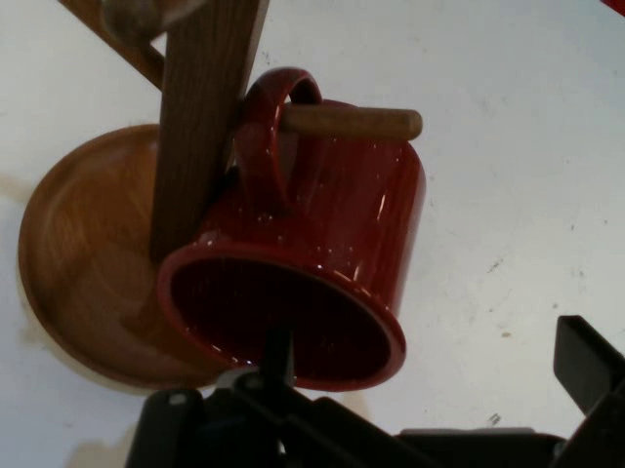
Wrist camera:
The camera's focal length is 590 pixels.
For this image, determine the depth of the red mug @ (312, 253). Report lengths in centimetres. 20.0 cm
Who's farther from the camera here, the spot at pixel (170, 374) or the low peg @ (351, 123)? The spot at pixel (170, 374)
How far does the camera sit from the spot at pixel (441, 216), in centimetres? 38.2 cm
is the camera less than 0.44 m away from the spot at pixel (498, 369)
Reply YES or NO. YES
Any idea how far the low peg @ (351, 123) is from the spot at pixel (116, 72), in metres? 0.230 m
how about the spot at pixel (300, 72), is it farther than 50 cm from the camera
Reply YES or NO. NO
